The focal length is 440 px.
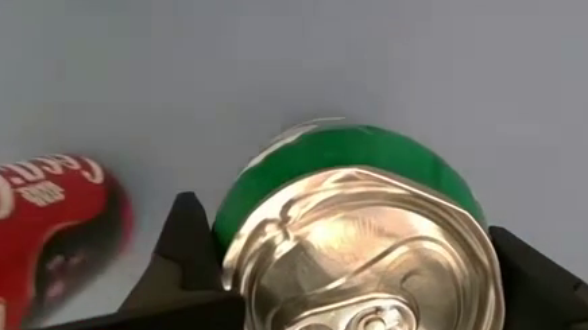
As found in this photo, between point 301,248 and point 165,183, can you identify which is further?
point 165,183

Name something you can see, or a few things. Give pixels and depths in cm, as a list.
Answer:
- green can (352, 272): 8.1 cm

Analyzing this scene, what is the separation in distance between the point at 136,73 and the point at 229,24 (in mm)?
51

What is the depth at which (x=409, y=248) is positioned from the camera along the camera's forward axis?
0.081 meters

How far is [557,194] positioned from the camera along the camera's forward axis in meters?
0.228

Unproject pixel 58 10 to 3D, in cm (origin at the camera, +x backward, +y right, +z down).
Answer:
(-22.1, -10.9, -7.3)

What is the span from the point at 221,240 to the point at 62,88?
176mm

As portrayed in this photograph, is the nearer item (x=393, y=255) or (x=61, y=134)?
(x=393, y=255)

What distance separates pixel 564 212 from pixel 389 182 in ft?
0.672

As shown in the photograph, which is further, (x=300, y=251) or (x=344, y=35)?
(x=344, y=35)

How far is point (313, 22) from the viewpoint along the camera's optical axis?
220 millimetres

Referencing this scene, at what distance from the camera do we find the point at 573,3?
0.215m

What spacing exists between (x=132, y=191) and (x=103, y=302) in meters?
0.062

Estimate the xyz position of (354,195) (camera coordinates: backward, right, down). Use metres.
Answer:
(-0.080, 0.011, 0.006)

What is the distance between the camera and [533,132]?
0.224 metres

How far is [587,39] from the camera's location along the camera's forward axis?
0.712 ft

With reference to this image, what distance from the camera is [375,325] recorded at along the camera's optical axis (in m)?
0.082

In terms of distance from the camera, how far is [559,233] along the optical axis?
23.1 centimetres
